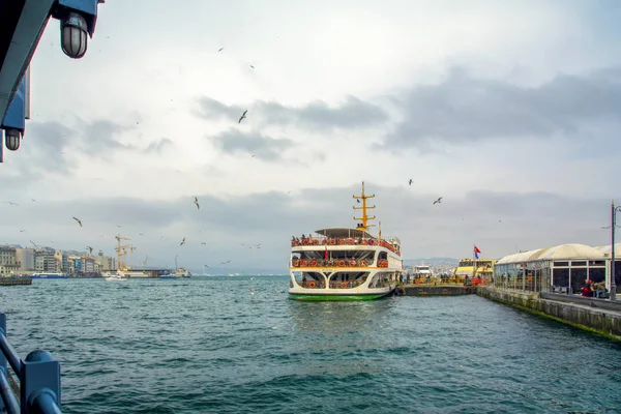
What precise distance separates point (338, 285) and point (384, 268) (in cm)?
569

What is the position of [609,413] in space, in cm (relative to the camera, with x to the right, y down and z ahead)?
(678, 469, 1075)

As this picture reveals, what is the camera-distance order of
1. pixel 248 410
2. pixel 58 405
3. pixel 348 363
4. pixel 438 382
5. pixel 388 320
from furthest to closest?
pixel 388 320 > pixel 348 363 > pixel 438 382 > pixel 248 410 > pixel 58 405

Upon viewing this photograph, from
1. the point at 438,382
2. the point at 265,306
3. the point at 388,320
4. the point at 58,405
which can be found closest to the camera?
the point at 58,405

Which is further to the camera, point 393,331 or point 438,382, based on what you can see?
point 393,331

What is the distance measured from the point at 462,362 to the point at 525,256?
24.3 m

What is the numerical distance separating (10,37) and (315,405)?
33.1ft

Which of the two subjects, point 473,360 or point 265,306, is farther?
point 265,306

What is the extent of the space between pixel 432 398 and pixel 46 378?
10740 mm

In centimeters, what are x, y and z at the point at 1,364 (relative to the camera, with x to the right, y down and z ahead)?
(-349, 178, 535)

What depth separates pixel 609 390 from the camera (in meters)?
12.6

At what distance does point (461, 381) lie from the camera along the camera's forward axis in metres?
13.6

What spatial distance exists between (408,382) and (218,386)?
5.36 metres

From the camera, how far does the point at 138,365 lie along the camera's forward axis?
51.9ft

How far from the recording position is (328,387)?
512 inches

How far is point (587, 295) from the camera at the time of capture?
2578 centimetres

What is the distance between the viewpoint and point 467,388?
1285 centimetres

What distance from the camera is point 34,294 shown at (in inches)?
2454

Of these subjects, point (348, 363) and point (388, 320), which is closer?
point (348, 363)

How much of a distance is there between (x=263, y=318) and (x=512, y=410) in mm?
20732

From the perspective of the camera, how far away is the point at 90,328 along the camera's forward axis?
25.7 meters

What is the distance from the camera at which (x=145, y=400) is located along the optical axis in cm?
1185

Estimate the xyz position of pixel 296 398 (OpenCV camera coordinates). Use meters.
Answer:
(-0.36, 4.89, 12.05)
